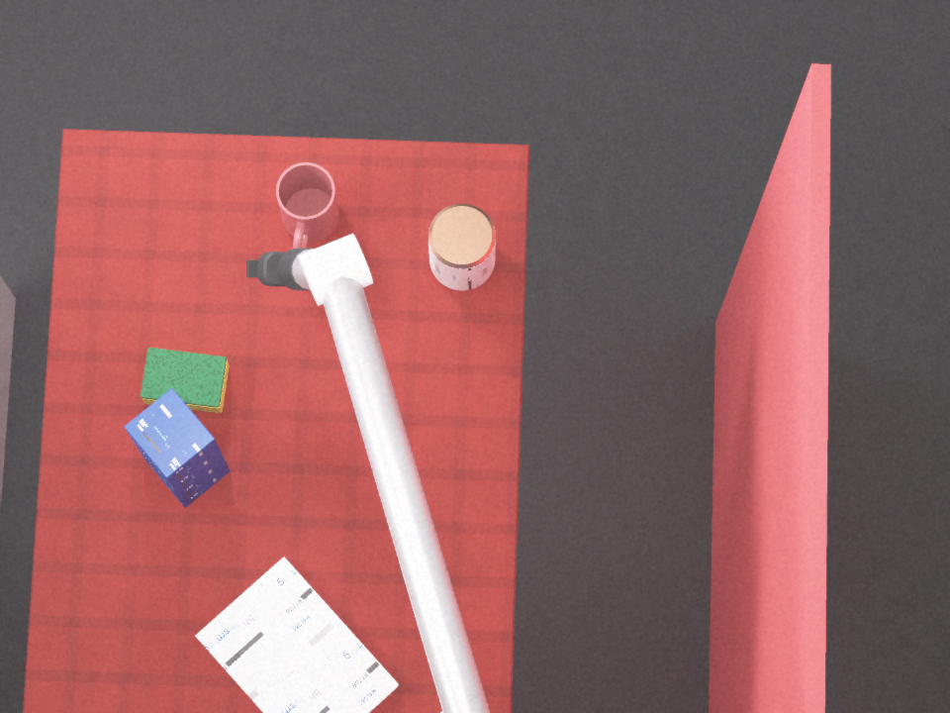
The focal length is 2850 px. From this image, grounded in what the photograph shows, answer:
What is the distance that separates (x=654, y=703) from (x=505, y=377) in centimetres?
97.8

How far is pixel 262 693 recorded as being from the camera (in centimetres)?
311.1

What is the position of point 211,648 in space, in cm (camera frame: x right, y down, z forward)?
(-28.8, 31.9, 312.2)

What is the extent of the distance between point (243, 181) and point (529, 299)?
0.98m

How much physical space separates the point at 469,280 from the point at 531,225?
1.01 metres

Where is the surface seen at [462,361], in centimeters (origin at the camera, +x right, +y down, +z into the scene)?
(-1.4, 0.6, 320.7)

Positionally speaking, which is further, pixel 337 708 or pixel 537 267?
pixel 537 267

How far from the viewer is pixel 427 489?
317.7 centimetres

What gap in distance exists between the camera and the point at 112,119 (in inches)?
166.00

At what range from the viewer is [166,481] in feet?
10.06

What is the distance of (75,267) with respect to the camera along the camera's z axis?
10.597ft

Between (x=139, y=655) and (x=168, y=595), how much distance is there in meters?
0.07

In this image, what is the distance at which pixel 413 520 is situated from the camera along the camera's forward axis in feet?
9.17

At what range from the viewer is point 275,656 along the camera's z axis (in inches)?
122.84

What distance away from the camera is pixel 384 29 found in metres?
4.25

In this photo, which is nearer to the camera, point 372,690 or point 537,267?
point 372,690
